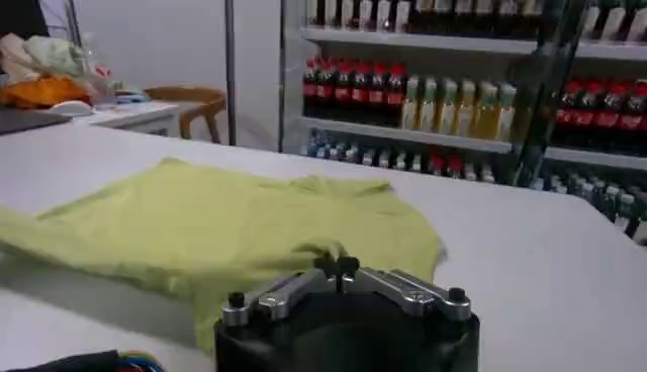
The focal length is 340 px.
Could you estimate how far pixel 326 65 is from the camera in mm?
1456

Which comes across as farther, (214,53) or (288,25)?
(214,53)

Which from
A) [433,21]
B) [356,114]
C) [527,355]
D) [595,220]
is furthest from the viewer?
[356,114]

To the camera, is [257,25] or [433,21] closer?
[433,21]

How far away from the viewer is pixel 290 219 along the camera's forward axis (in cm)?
47.7

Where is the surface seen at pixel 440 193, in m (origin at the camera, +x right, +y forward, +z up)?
(0.205, 0.606, -0.002)

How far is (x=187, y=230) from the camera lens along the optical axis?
0.431 metres

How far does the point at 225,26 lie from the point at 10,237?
2021 millimetres

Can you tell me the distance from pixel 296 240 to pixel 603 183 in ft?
4.764

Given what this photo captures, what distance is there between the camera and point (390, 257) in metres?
0.403

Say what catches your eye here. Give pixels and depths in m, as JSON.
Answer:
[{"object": "T-shirt", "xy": [222, 227], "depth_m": 0.444}]

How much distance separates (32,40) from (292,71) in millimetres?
859

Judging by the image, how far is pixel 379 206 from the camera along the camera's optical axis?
0.532m

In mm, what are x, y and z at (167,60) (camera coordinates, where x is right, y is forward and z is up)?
(-1085, 2250, 895)

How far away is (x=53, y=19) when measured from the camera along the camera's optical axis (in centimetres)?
242.2

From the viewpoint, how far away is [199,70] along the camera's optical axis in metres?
2.200

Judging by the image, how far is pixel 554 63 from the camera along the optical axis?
1.084 metres

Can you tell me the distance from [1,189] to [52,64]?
75.5 centimetres
